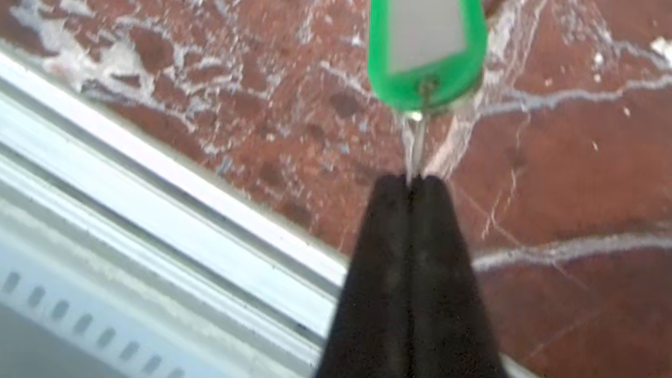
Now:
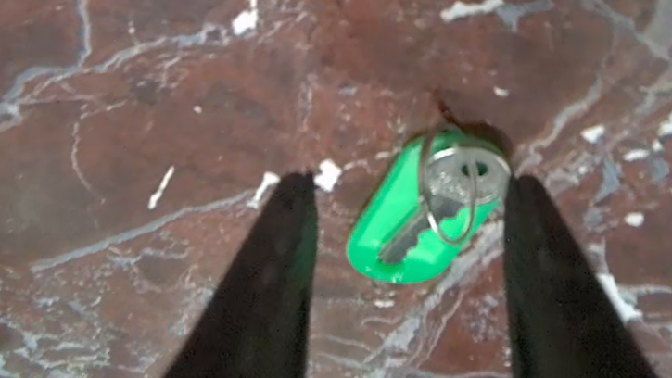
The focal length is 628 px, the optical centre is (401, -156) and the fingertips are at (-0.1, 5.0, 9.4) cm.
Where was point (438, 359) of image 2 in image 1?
[532, 72]
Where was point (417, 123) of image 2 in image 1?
out of view
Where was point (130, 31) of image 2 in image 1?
out of view
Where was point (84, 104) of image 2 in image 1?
out of view
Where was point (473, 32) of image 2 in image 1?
out of view
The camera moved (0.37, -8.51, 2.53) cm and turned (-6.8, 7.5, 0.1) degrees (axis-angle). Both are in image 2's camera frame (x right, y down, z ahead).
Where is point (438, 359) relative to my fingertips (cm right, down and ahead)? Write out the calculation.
In image 1: (532, 72)
Lens distortion: small
Corrected for the turn = (532, 72) rotated by (6.8, -7.5, -0.1) degrees = (445, -13)
Disparity in y = -13 - 359 = -372 px
Pixels from centre = -13 - (-156) = 143 px
Depth = (focal length · move down - pixels from centre · move ahead) / disparity = (628 · (-8.51) - 143 · 2.53) / (-372) = (-5344.28 - 361.79) / (-372) = -5706.07 / (-372) = 15.3 cm
Right of the camera ≈ 0.9 cm
Down from the camera ≈ 11.8 cm
From the fingertips = (right, down, depth) - fingertips = (0.9, 11.8, 15.3) - (-0.1, 5.0, 9.4) = (1.0, 6.8, 5.9) cm
Between the fingers? no
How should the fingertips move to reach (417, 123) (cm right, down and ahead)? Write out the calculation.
In image 1: out of view, so can't triangulate
Depth by eye ≈ 11.6 cm
Right of the camera ≈ 0.3 cm
Down from the camera ≈ 4.8 cm
From the fingertips = (right, down, depth) - fingertips = (0.3, 4.8, 11.6) - (-0.1, 5.0, 9.4) = (0.4, -0.2, 2.2) cm
Between the fingers? no
